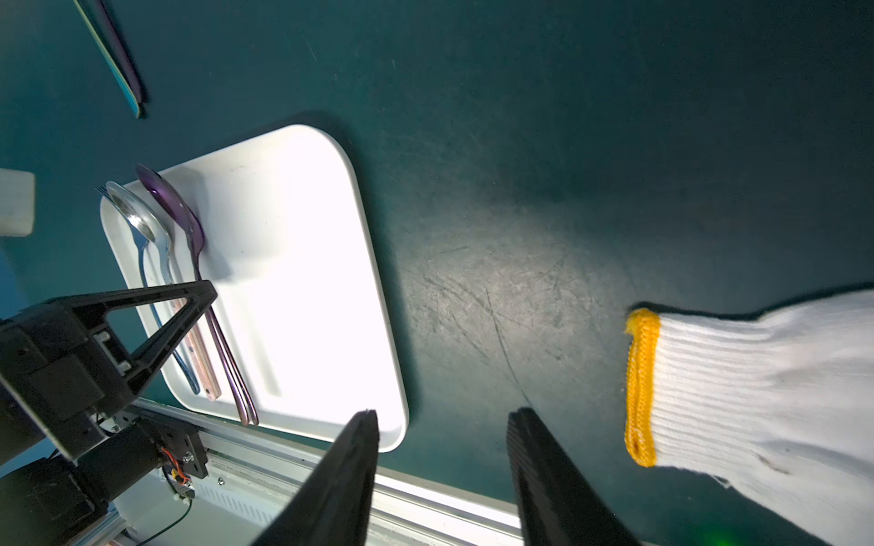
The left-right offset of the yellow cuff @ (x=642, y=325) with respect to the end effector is 0.092 m to the right.
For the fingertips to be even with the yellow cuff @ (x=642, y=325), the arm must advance 0.057 m.
